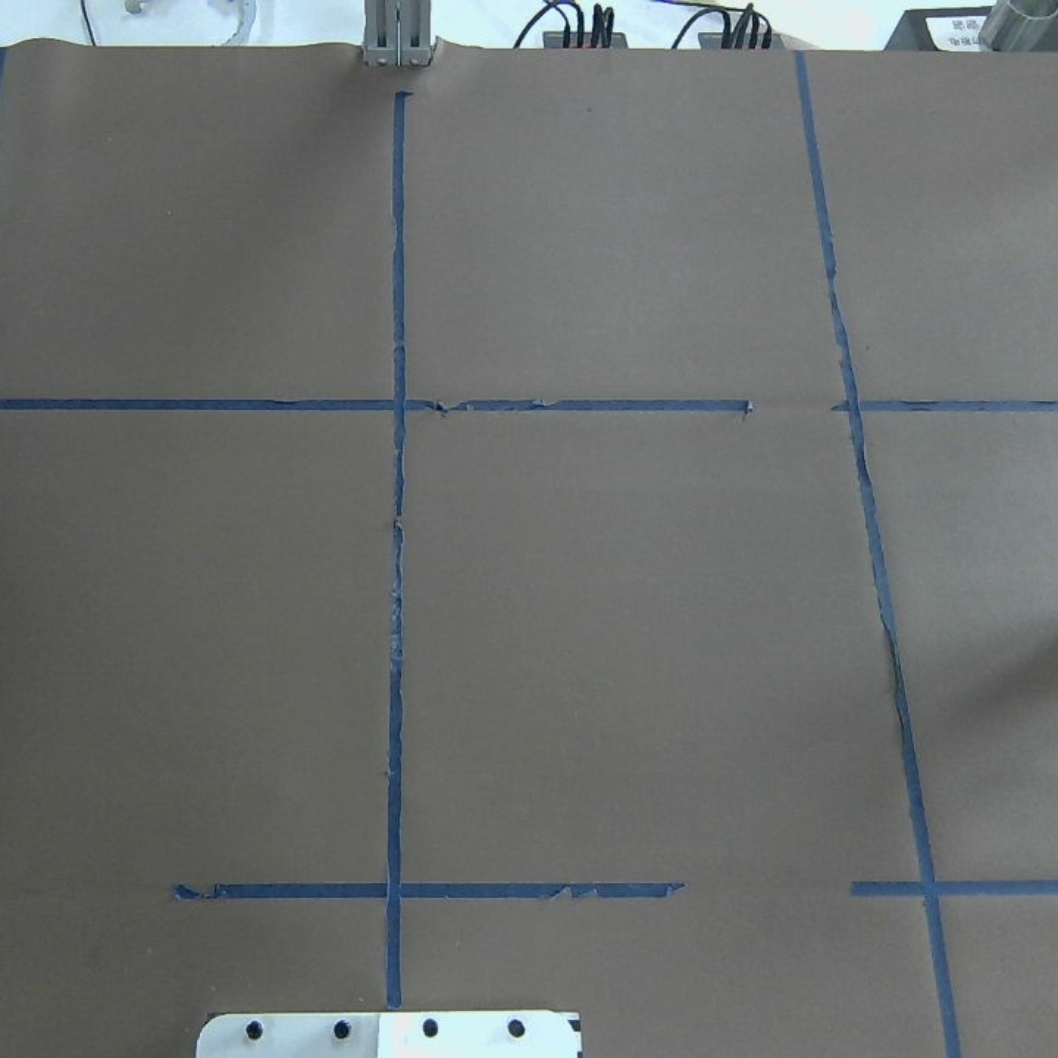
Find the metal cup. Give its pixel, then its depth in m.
(1013, 25), 1.074 m
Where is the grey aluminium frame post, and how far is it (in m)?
(396, 33), 0.994 m
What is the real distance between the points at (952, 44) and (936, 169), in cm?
16.8
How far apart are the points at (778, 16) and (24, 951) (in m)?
1.20
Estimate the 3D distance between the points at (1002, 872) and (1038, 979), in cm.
7.4
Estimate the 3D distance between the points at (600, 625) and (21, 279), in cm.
60.3
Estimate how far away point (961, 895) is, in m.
0.76
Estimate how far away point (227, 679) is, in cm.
81.1
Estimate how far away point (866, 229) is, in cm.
96.8
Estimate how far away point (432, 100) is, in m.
1.02
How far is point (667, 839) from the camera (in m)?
0.77
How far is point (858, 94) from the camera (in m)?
1.02
